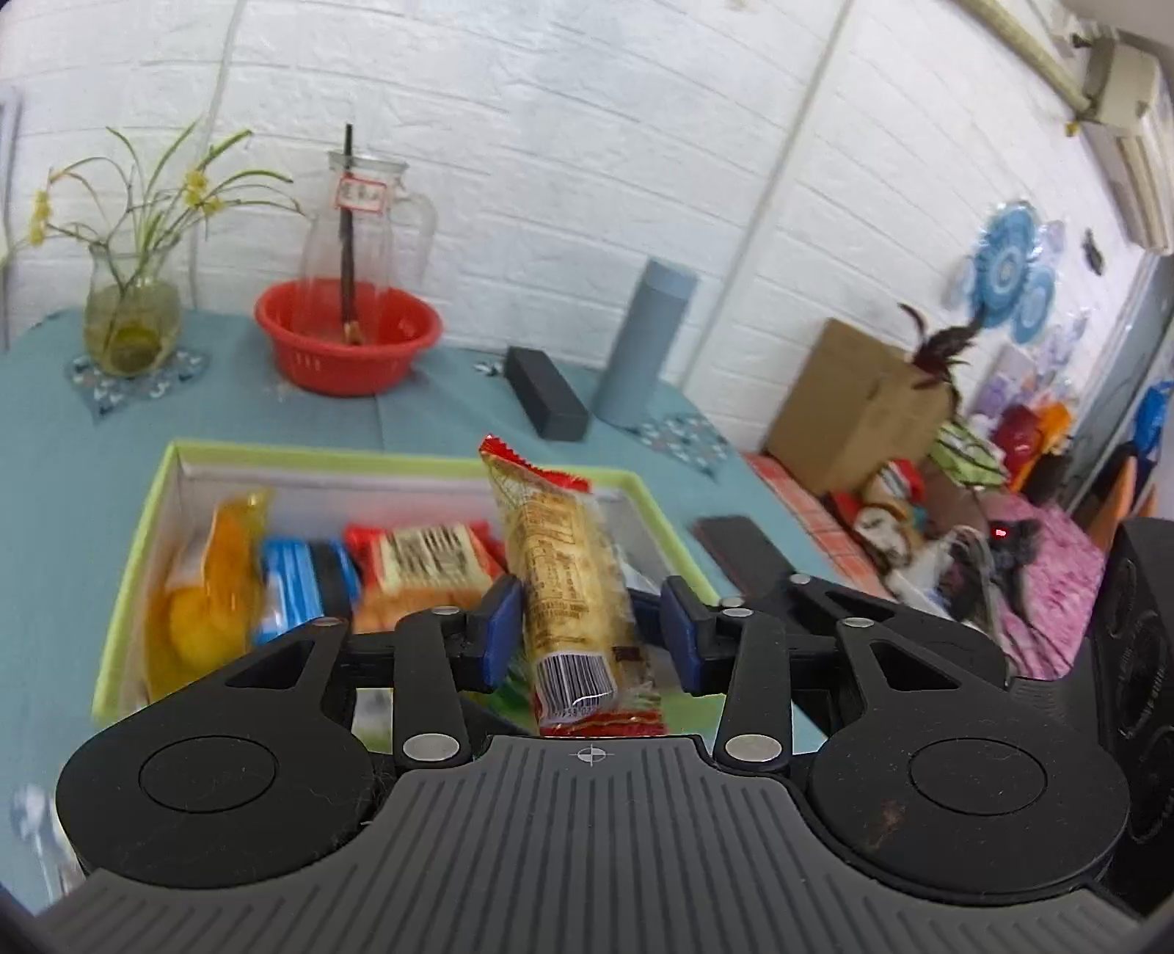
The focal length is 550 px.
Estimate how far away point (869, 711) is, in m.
0.064
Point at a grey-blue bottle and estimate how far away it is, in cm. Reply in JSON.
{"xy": [666, 286], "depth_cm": 53.1}
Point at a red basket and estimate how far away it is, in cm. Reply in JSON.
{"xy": [397, 323], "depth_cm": 54.9}
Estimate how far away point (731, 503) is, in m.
0.553
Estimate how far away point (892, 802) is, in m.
0.047
